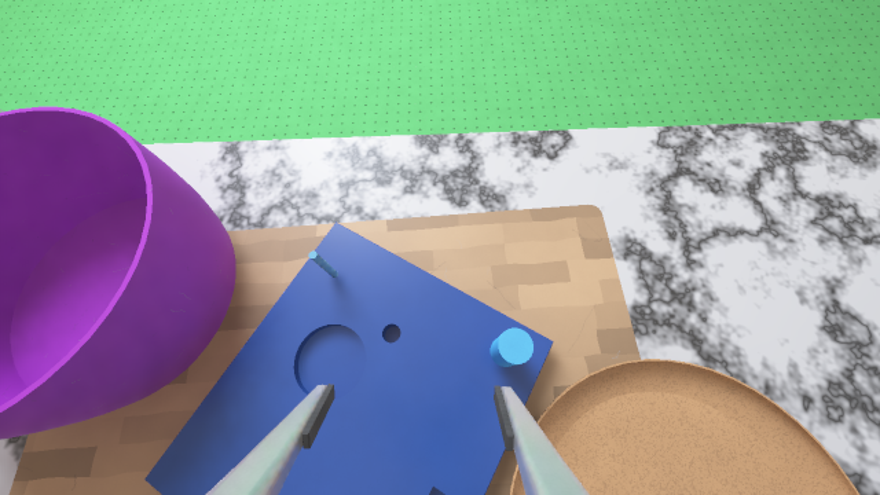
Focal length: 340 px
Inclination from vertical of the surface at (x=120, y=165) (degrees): 7
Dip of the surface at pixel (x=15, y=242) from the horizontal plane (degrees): 79
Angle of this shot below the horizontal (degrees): 69
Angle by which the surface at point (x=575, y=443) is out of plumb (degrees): 90
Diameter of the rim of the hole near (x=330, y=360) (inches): 1.8
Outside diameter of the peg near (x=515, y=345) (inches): 0.7
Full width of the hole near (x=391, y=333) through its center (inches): 0.5
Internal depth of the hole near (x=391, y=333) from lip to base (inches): 0.4
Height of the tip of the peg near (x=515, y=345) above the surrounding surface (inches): 1.6
